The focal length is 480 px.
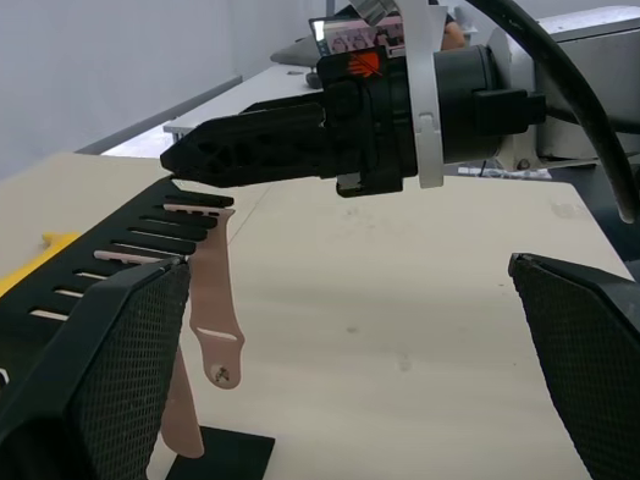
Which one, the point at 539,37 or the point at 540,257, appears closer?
the point at 540,257

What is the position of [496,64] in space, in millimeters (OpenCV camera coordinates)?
(65, -65, 176)

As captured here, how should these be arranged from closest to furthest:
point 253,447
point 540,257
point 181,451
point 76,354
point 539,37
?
point 76,354
point 540,257
point 539,37
point 181,451
point 253,447

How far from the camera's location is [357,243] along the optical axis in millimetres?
519

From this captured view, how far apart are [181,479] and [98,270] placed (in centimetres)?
17.8

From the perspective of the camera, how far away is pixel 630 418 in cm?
6.7

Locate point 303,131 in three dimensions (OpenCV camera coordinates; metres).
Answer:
(-0.006, -0.039, 0.171)

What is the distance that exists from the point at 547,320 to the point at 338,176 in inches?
4.45

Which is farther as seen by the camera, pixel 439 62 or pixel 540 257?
pixel 439 62

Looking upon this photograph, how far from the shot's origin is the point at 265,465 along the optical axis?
0.920 ft

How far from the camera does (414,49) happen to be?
16.1 cm

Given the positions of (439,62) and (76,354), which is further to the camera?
(439,62)

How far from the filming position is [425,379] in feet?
1.124

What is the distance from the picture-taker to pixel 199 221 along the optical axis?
0.176 meters

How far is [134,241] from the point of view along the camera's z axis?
0.546 feet

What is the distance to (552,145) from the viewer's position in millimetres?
183

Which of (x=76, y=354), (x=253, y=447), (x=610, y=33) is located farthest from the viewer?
(x=253, y=447)

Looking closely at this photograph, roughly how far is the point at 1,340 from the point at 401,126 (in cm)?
13.9

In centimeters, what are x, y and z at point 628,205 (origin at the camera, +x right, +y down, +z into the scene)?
(9.9, -1.1, 15.4)

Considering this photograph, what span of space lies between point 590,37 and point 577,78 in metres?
0.046

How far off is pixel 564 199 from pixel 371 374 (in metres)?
0.418

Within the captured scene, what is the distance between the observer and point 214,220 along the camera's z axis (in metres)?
0.175

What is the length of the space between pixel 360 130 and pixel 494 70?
5.5 centimetres
